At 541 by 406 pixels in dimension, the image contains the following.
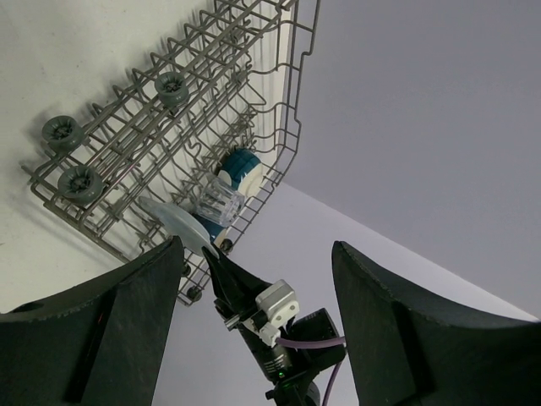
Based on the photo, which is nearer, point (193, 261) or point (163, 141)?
point (163, 141)

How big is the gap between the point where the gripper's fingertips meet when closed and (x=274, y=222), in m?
0.868

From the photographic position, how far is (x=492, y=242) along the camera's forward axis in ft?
2.489

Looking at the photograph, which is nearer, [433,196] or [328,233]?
[433,196]

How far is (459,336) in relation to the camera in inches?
1.92

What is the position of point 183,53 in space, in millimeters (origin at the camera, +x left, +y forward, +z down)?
(107, 414, -191)

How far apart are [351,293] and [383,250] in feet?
3.040

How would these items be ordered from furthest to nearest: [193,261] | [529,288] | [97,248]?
[529,288]
[193,261]
[97,248]

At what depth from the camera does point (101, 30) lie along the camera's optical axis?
0.307m

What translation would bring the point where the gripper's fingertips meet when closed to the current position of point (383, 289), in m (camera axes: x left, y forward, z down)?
(-0.036, -0.061, 0.005)

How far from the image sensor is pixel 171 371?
80.6 cm

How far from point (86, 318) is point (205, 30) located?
0.437 metres

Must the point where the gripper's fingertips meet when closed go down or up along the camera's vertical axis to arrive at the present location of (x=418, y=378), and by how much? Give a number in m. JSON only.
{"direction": "down", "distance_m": 0.016}

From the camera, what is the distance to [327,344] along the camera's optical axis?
17.04 inches

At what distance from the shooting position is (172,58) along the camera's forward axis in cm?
39.5

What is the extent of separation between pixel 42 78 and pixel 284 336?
39.6 cm

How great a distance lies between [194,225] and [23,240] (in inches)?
7.60

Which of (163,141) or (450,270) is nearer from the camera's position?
(163,141)

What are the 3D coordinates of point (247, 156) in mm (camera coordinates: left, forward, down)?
(44, 669, -97)

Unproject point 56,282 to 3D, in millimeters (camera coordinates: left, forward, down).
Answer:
(275, 423, 99)

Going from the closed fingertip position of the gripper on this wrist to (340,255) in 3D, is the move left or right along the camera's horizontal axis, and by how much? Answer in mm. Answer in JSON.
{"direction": "right", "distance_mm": 34}

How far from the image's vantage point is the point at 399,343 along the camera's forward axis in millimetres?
72

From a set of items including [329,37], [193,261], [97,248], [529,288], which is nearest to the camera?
[97,248]

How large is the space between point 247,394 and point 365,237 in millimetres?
540

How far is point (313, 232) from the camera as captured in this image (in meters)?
1.004

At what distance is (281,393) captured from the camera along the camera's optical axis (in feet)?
1.404

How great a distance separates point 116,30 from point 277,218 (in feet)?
2.478
